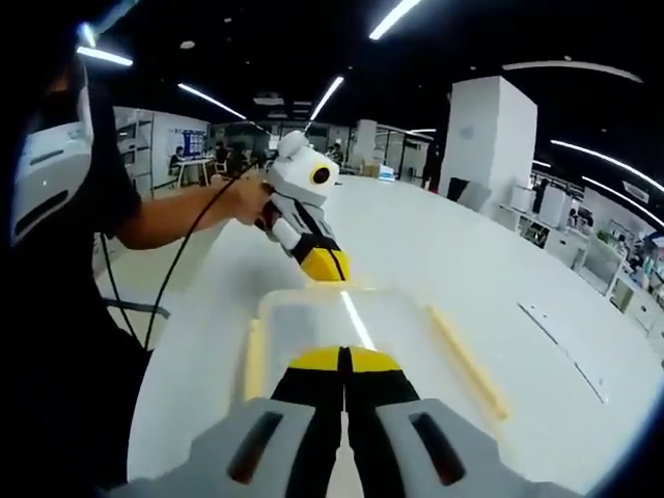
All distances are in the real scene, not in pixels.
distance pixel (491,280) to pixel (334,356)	0.437 metres
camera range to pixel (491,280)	0.392 metres
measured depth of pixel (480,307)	0.306 metres
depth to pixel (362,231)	0.555 metres
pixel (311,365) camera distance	0.088 metres
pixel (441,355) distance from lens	0.219 metres
